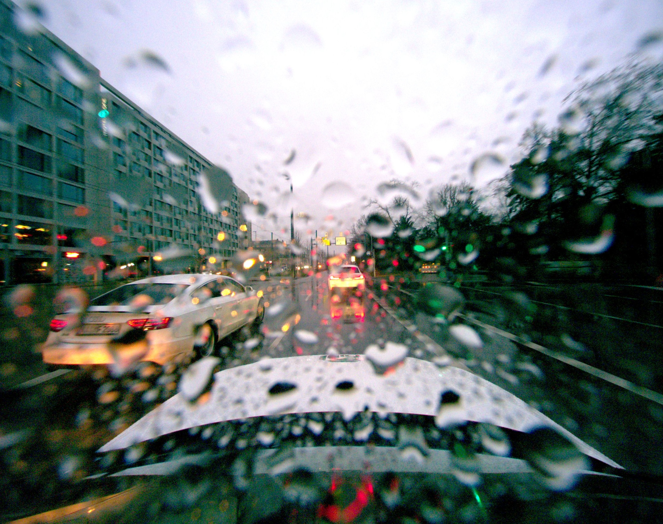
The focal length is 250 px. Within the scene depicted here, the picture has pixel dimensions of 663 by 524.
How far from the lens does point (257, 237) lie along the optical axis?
99.1ft

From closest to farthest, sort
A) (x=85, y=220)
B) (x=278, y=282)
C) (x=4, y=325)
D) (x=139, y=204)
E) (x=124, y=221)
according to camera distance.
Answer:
1. (x=4, y=325)
2. (x=278, y=282)
3. (x=85, y=220)
4. (x=124, y=221)
5. (x=139, y=204)

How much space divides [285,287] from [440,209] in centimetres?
3676

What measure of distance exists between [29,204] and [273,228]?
3255cm

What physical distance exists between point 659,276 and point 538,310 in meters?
15.3

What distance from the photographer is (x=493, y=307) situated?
7.76m

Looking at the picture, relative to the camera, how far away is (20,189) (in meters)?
31.3

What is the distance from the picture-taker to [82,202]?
38960mm

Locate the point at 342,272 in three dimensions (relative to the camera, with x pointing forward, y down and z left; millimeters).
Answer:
(11524, 524, -311)

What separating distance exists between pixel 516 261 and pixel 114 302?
70.0 meters

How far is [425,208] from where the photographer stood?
54749mm

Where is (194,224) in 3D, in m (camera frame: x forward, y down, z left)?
(64.01, -9.31, 36.49)

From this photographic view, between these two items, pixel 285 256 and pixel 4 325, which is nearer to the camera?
pixel 4 325

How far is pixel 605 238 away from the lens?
1287 inches

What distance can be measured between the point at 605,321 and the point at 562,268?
15306mm

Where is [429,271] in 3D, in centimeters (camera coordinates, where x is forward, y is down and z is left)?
(3527, 159, -1324)

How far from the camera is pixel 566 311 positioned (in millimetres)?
6928

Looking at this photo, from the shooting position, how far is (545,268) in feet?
61.7

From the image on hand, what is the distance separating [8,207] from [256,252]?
1202 inches

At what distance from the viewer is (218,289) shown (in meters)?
4.58

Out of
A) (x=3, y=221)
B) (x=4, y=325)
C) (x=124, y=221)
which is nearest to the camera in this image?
(x=4, y=325)

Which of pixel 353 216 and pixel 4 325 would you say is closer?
pixel 4 325

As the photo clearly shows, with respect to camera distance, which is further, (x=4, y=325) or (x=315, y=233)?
(x=315, y=233)
